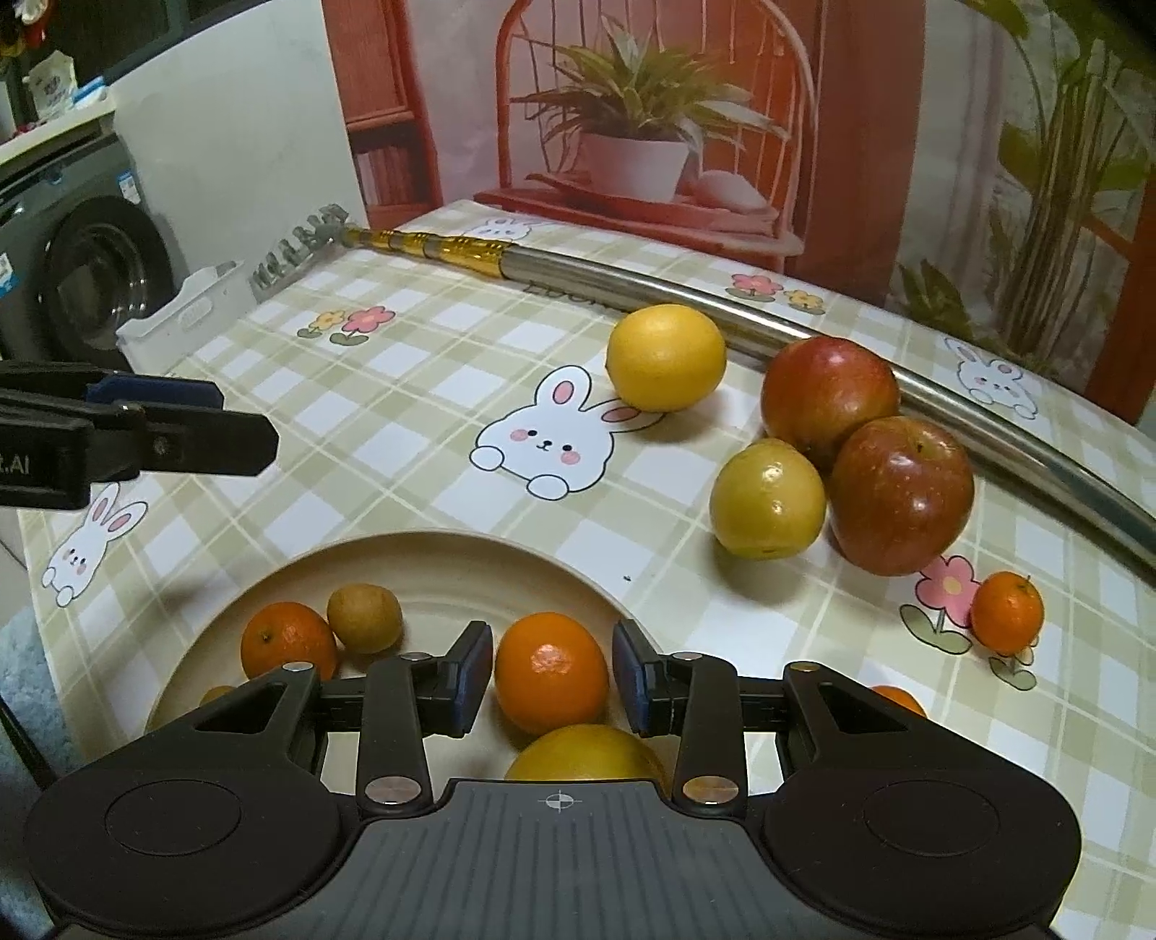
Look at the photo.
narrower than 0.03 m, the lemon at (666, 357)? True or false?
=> false
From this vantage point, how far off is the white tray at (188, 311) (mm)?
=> 922 mm
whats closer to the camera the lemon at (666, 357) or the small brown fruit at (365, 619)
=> the small brown fruit
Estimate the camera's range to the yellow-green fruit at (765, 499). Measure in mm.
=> 186 mm
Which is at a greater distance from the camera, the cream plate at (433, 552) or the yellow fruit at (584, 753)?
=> the cream plate
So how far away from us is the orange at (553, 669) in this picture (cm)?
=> 13.7 cm
